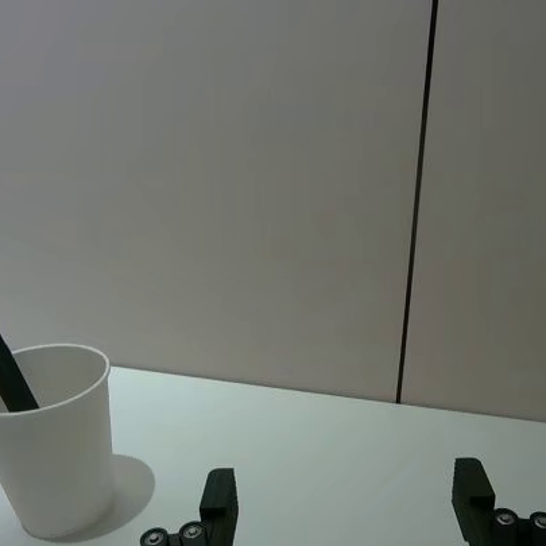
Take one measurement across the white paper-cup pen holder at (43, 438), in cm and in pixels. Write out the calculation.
Real size ~ 13.4 cm
Edges: (15, 350), (104, 517)
Size in the image = sqrt((104 - 15)**2 + (517 - 350)**2) = 189 px
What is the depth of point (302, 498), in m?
0.410
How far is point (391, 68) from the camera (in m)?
0.403
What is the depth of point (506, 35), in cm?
37.8
